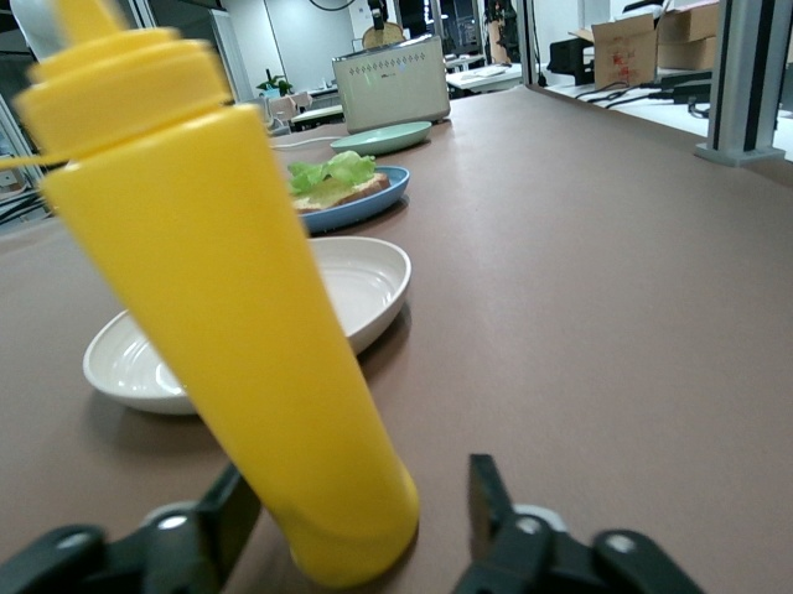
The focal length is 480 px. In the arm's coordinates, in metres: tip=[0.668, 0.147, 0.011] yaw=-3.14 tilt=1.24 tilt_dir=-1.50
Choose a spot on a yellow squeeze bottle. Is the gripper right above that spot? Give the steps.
Yellow squeeze bottle: pixel (169, 192)
Spot straight below the gripper: (376, 500)
Error right in the picture ≈ -0.008 m
Error up in the picture ≈ -0.036 m, after correcting for the viewing angle (in raw pixels, the point is above the landing spot)
Picture right, in the arm's axes = (cos(yaw), sin(yaw)) = (cos(-3.14), sin(-3.14)) = (-1.000, -0.002)
Picture up, in the arm's axes = (-sin(yaw), cos(yaw)) = (0.002, -1.000)
Move = error right × picture right + error up × picture up = -0.008 × (-1.000, -0.002) + (-0.036) × (0.002, -1.000) = (0.008, 0.036) m
Target = tip + move = (0.668, 0.147) + (0.008, 0.036) = (0.676, 0.183) m
Length of the move = √(0.008² + 0.036²) = 0.037 m
Lined up (within 0.02 m)? 0.037 ≥ 0.02, so no
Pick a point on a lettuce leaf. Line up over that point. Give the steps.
Lettuce leaf: pixel (348, 167)
Spot straight below the gripper: (376, 500)
Error right in the picture ≈ -0.035 m
Error up in the picture ≈ 0.431 m
Picture right, in the arm's axes = (cos(yaw), sin(yaw)) = (cos(-3.14), sin(-3.14)) = (-1.000, -0.002)
Picture up, in the arm's axes = (-sin(yaw), cos(yaw)) = (0.002, -1.000)
Move = error right × picture right + error up × picture up = -0.035 × (-1.000, -0.002) + 0.431 × (0.002, -1.000) = (0.036, -0.431) m
Target = tip + move = (0.668, 0.147) + (0.036, -0.431) = (0.704, -0.284) m
Length of the move = √(0.036² + (-0.431)²) = 0.433 m
Lined up already (within 0.02 m)? 0.433 ≥ 0.02, so no
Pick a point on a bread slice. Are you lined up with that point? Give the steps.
Bread slice: pixel (331, 192)
Spot straight below the gripper: (376, 500)
Error right in the picture ≈ -0.058 m
Error up in the picture ≈ 0.410 m
Picture right, in the arm's axes = (cos(yaw), sin(yaw)) = (cos(-3.14), sin(-3.14)) = (-1.000, -0.002)
Picture up, in the arm's axes = (-sin(yaw), cos(yaw)) = (0.002, -1.000)
Move = error right × picture right + error up × picture up = -0.058 × (-1.000, -0.002) + 0.410 × (0.002, -1.000) = (0.059, -0.410) m
Target = tip + move = (0.668, 0.147) + (0.059, -0.410) = (0.727, -0.263) m
Length of the move = √(0.059² + (-0.410)²) = 0.414 m
Lined up (within 0.02 m)? 0.414 ≥ 0.02, so no
